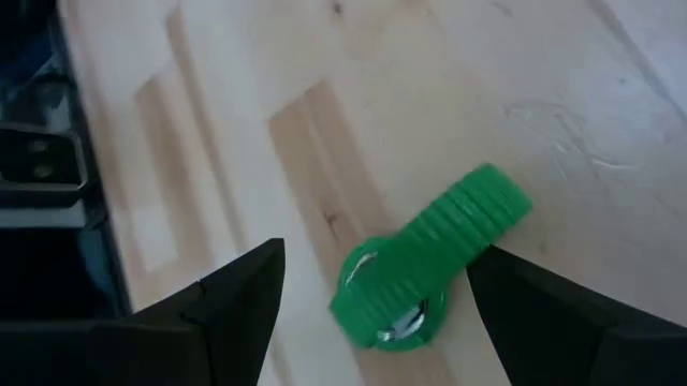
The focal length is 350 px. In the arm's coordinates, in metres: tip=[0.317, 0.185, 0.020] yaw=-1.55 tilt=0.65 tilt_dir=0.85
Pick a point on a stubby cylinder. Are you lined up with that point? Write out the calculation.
Stubby cylinder: at (429, 267)
Where the gripper would land, going straight down: (377, 254)
Offset right in the picture ≈ 0.018 m
Offset up in the picture ≈ -0.001 m
Picture right, in the arm's axes = (cos(yaw), sin(yaw)) = (cos(-1.55), sin(-1.55)) = (0.021, -1.000)
Picture up, in the arm's axes = (-sin(yaw), cos(yaw)) = (1.000, 0.021)
Move = offset right · picture right + offset up · picture up = 0.018 · (0.021, -1.000) + (-0.001) · (1.000, 0.021) = (-0.001, -0.018) m
Target = tip + move = (0.317, 0.185) + (-0.001, -0.018) = (0.316, 0.167) m
Length of the move = √((-0.001)² + (-0.018)²) = 0.018 m
Lined up (within 0.02 m)? 0.018 < 0.02, so yes
